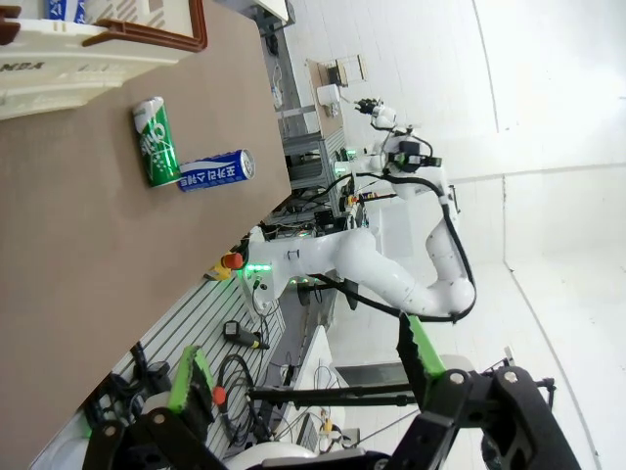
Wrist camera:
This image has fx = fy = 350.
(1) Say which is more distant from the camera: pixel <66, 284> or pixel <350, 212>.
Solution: pixel <350, 212>
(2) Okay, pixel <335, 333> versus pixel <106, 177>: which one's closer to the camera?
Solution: pixel <106, 177>
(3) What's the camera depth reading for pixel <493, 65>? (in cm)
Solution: 328.3 cm
